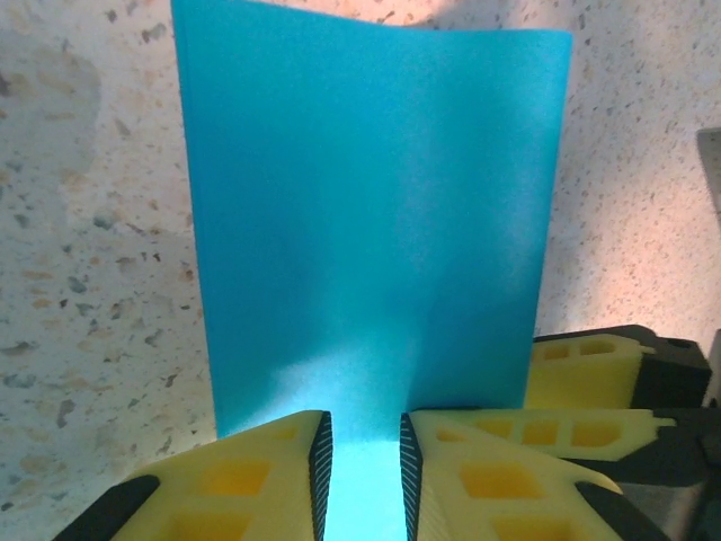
**Quick one: pixel (563, 384) or pixel (220, 352), which is farther out from the camera?**
pixel (563, 384)

**From this vantage point, how far off is pixel (70, 400)? Measure in cm.**
7.4 cm

**Find the distance between pixel (58, 354) and the camera. Measure in cm.**
7.1 cm

**checking depth order, pixel (604, 357) or pixel (187, 120) nearer the camera?**
pixel (187, 120)

**i need the depth for pixel (260, 469)
Measure in cm.**
6.8 cm

